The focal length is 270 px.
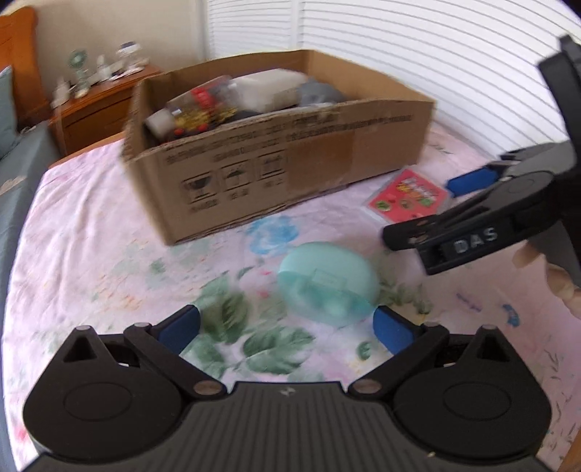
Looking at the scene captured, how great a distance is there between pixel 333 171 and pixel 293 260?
0.089 meters

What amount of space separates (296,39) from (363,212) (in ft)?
2.216

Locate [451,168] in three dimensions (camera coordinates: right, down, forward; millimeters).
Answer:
(184, -84, 254)

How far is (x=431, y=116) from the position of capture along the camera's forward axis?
20.0cm

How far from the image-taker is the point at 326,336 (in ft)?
0.472

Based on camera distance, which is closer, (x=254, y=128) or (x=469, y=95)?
(x=254, y=128)

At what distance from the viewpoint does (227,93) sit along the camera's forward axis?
23.2 centimetres

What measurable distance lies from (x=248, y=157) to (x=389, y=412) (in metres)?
0.149

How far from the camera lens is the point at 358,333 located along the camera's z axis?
14.4 cm

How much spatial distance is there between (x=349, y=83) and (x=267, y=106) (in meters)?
0.114

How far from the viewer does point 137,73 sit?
2.609ft

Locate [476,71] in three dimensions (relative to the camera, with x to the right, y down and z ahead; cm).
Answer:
(32.5, -29.5, 30.5)

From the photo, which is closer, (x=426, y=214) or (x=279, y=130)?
(x=279, y=130)

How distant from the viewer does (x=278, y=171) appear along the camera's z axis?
6.98 inches

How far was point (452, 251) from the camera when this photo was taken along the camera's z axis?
11.1 centimetres

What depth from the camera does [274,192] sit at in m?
0.189

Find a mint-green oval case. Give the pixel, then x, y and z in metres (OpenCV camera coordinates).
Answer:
[329,281], at (0.022, 0.020, 0.139)

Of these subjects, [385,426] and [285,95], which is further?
[285,95]
